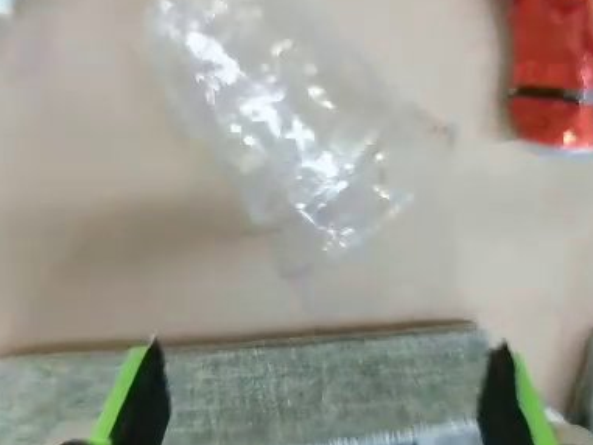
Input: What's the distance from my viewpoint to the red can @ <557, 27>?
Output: The distance between the lens and the red can @ <557, 27> is 22.4 cm.
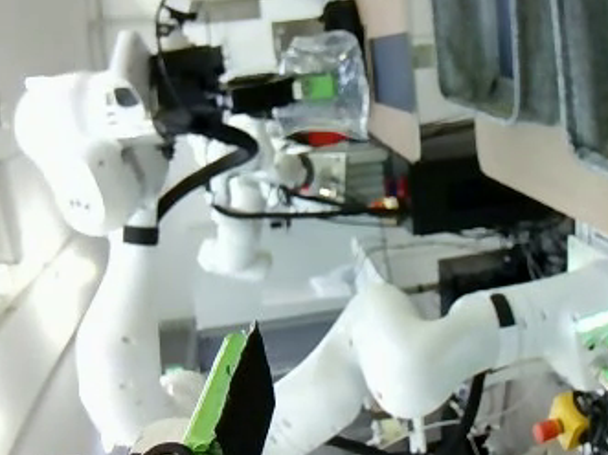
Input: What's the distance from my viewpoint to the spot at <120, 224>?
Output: The distance between the lens and the spot at <120, 224> is 74.8 cm.
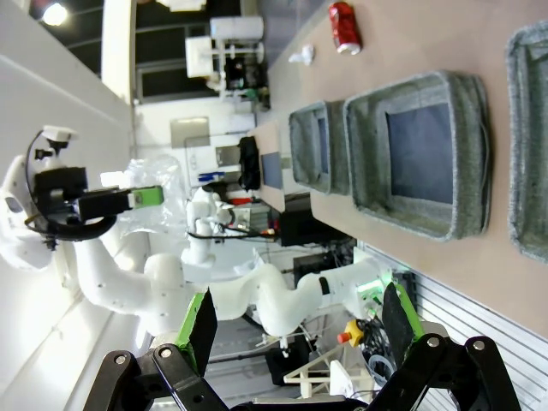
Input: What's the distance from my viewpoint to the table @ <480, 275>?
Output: The distance between the lens and the table @ <480, 275> is 37.9 cm.
